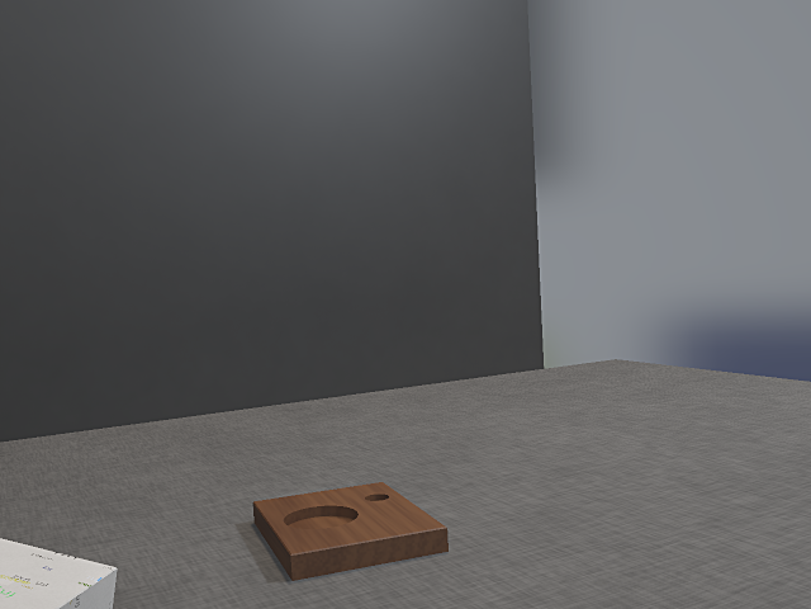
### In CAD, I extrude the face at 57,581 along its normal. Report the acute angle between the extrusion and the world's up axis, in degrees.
12 deg

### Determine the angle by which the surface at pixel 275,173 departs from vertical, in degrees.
0 deg

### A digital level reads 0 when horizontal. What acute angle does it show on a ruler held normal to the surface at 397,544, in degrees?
0 deg

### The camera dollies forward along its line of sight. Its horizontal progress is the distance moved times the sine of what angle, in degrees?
87 deg

